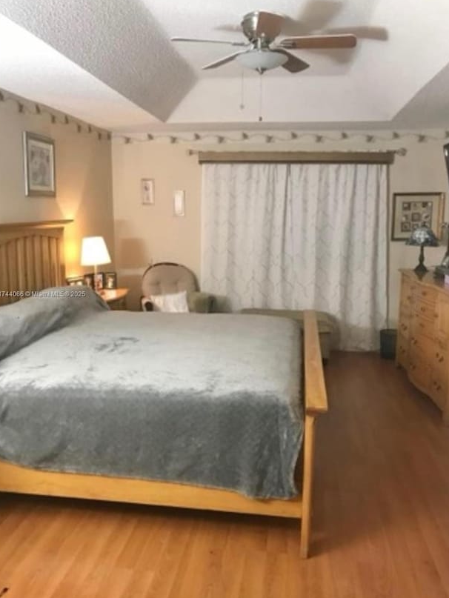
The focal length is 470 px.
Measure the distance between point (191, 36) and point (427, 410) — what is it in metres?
3.28

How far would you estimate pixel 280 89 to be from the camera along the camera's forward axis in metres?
4.46

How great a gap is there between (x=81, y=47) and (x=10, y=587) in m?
2.76

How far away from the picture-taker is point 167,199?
17.7 feet

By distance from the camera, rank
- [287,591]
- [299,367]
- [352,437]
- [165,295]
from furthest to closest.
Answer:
[165,295] → [352,437] → [299,367] → [287,591]

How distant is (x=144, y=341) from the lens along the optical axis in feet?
9.55

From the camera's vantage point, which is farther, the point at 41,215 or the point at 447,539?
the point at 41,215

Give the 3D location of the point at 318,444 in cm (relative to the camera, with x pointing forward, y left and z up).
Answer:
(311, -62, -97)

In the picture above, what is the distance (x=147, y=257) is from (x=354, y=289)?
2.42 m

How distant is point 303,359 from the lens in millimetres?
2856

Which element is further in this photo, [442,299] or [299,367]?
[442,299]

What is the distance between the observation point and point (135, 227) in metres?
5.49

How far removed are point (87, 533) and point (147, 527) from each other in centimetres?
28

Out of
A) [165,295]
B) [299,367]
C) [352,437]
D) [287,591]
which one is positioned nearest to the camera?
[287,591]

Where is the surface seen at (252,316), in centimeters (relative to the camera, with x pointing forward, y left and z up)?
(370, -22, -13)

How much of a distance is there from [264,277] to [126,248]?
1.68 m

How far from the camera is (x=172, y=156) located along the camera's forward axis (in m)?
5.30

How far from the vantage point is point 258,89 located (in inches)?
176

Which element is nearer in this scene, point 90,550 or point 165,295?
point 90,550

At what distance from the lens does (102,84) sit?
3317mm

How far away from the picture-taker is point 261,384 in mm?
2154

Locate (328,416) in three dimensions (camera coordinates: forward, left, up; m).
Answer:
(3.53, -0.78, -0.88)

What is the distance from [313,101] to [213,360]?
3139 millimetres
